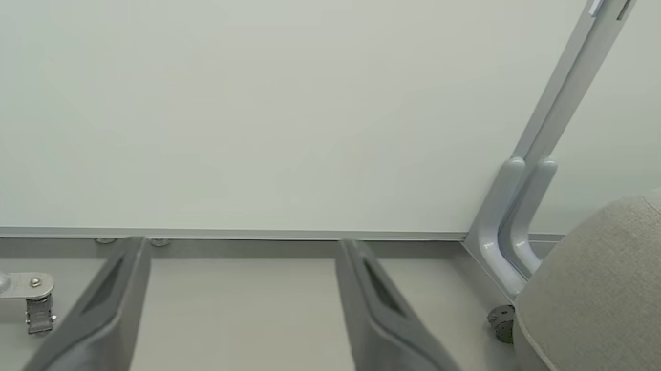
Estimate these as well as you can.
Can you see whether the surface at column 249, row 161 or the surface at column 106, row 315 is farther from the camera? surface at column 249, row 161
i need the depth for the surface at column 218, row 147
Use millimetres. Leave out the unit. 687
Quick one: depth of the surface at column 295, row 243, in millimetres? Leave out the unit. 917
distance camera the surface at column 208, row 89
Use millimetres. Leave out the unit. 643
What's the straight distance from the surface at column 208, row 89 over to the surface at column 106, row 315, in millimetres? Leave out the unit. 599
I want to know how far the surface at column 96, row 175 is from the camera. Use millimetres. Leave out the unit. 643
How long would a straight line from the surface at column 249, row 161 to the surface at column 96, row 175 be, in millimetres? Leave out the unit. 231
570 mm: is the surface at column 488, row 336 farther than that from the camera? Return a boolean. true
